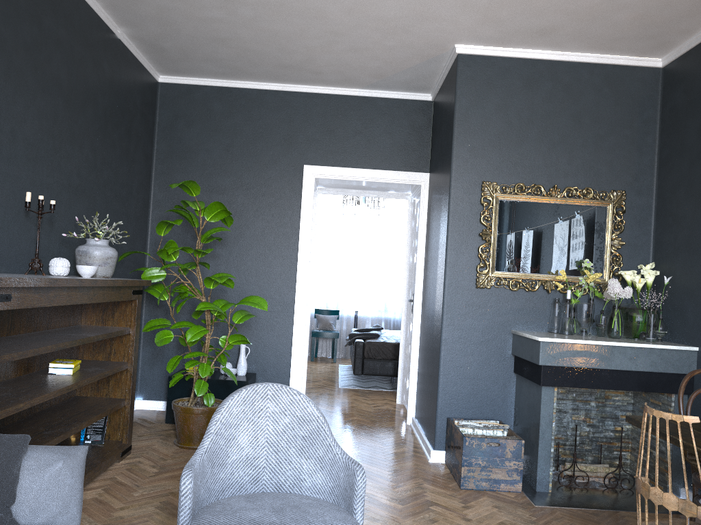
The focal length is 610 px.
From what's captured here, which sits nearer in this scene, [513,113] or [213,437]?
[213,437]

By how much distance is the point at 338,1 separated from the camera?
3.81 meters

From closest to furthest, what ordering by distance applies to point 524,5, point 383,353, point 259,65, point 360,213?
point 524,5, point 259,65, point 383,353, point 360,213

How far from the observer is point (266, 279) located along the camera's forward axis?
5475mm

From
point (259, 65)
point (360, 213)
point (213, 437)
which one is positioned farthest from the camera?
point (360, 213)

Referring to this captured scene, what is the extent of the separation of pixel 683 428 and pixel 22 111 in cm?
353

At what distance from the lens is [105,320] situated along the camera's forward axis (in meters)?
4.06

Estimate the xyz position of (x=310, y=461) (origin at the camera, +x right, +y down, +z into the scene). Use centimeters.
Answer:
(-15, 73, 234)

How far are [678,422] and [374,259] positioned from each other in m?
8.01

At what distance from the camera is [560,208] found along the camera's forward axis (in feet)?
14.3

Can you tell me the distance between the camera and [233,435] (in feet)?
7.51

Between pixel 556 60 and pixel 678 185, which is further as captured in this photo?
pixel 556 60

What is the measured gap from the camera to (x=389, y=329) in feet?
32.9

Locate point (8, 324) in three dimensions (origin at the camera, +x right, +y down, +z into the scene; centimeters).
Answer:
(-178, 27, 315)

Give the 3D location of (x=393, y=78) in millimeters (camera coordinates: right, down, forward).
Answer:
(365, -1649, 5172)

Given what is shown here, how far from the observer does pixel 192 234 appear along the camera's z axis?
215 inches

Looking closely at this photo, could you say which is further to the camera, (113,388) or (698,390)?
(113,388)

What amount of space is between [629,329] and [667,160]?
1.24 metres

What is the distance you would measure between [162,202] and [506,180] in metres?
3.02

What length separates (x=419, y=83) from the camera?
206 inches

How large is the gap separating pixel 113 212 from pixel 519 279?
3.07m

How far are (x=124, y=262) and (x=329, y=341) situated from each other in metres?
5.44

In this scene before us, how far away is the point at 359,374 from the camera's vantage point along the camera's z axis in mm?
7203
